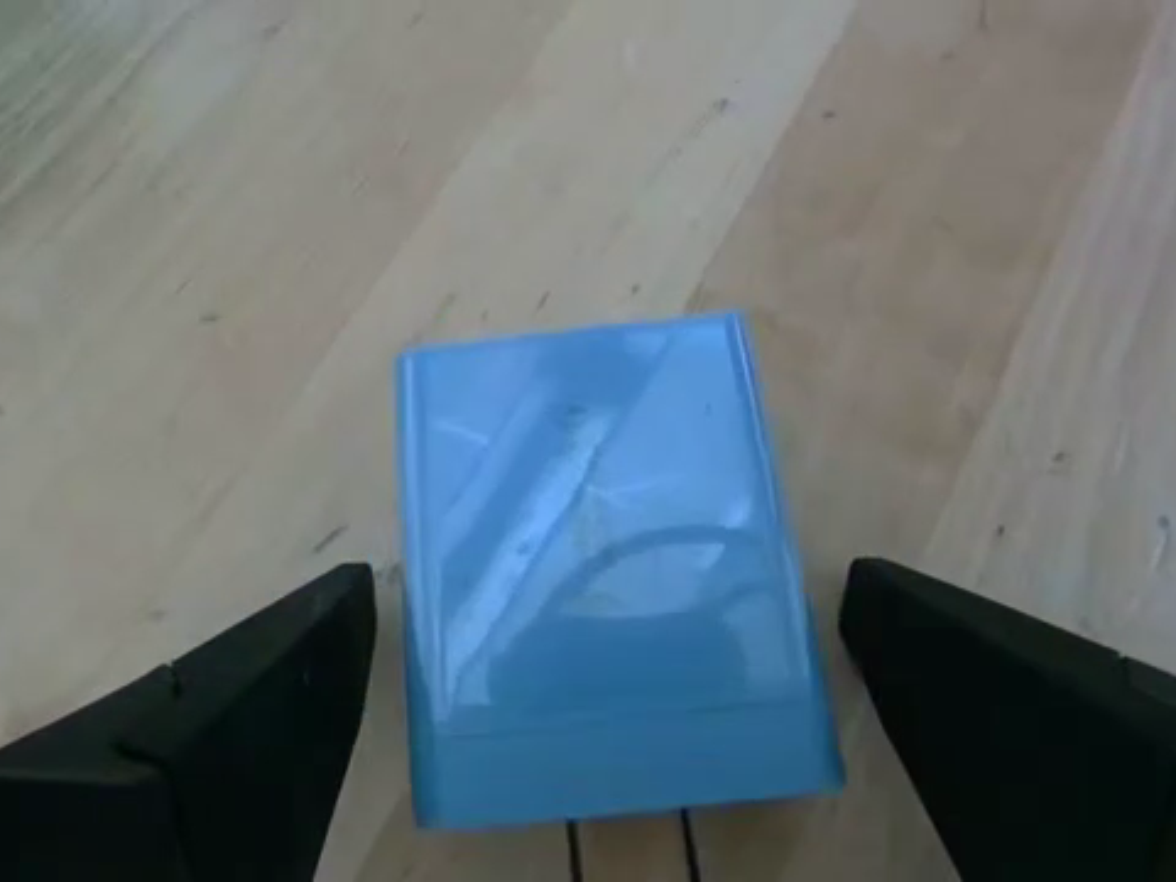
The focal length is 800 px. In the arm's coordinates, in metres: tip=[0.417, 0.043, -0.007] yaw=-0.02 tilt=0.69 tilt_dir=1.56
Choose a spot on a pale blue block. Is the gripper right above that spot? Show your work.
Pale blue block: pixel (618, 697)
Where the gripper would land: (609, 587)
Error right in the picture ~ -0.002 m
Error up in the picture ~ -0.016 m
Picture right, in the arm's axes = (cos(yaw), sin(yaw)) = (cos(-0.02), sin(-0.02)) = (1.000, -0.020)
Picture up, in the arm's axes = (-sin(yaw), cos(yaw)) = (0.020, 1.000)
Move = error right * picture right + error up * picture up = -0.002 * (1.000, -0.020) + (-0.016) * (0.020, 1.000) = (-0.002, -0.016) m
New position = tip + move = (0.417, 0.043) + (-0.002, -0.016) = (0.415, 0.027) m
Distance to move = sqrt((-0.002)**2 + (-0.016)**2) = 0.016 m
Lined up (within 0.02 m)? 0.016 < 0.02, so yes
